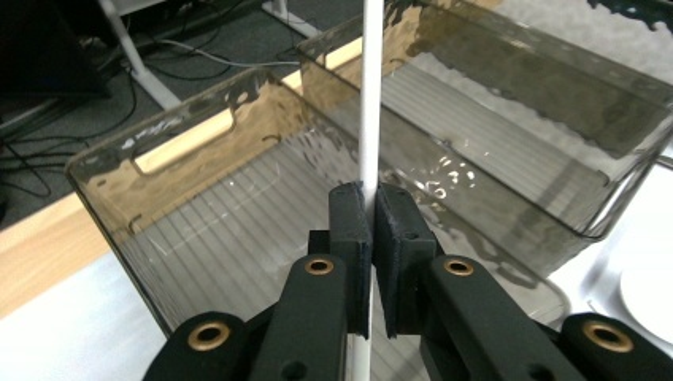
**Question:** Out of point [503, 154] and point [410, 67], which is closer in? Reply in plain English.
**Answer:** Point [503, 154] is nearer.

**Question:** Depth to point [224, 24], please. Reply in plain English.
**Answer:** 171.6 centimeters, roughly.

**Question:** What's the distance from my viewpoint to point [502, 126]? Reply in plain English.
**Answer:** Its depth is about 34.8 centimeters.

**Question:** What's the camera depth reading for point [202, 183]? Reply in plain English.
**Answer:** Estimated at 30.3 centimeters.

